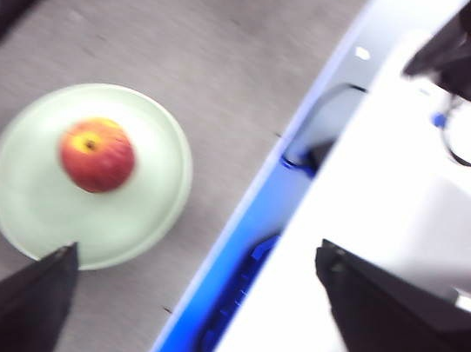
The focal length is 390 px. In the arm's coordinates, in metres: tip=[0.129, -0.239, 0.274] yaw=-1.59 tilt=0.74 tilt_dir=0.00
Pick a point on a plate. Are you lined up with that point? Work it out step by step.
Plate: pixel (28, 199)
Spot straight below the gripper: (204, 306)
Error right in the image ≈ -0.183 m
Error up in the image ≈ 0.108 m
Image right, in the arm's axes = (cos(yaw), sin(yaw)) = (cos(-1.59), sin(-1.59)) = (-0.019, -1.000)
Image up, in the arm's axes = (-sin(yaw), cos(yaw)) = (1.000, -0.019)
Move = error right × image right + error up × image up = -0.183 × (-0.019, -1.000) + 0.108 × (1.000, -0.019) = (0.111, 0.181) m
Target = tip + move = (0.129, -0.239) + (0.111, 0.181) = (0.240, -0.058) m
Length of the move = √(0.111² + 0.181²) = 0.212 m
Lined up (within 0.02 m)? 0.212 ≥ 0.02, so no
